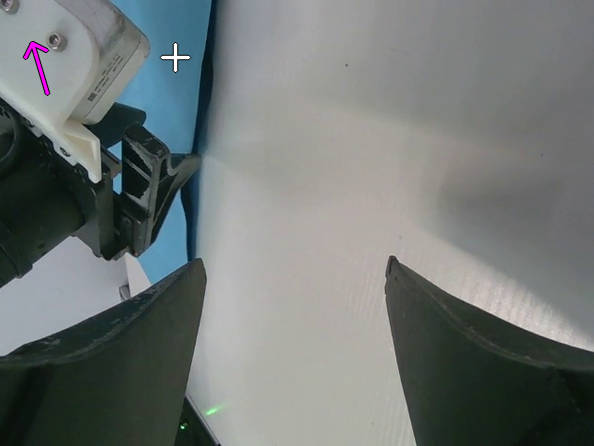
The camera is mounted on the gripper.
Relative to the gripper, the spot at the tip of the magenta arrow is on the left.
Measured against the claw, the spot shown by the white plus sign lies left.
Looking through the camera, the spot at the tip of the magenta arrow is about 5.2 inches away.
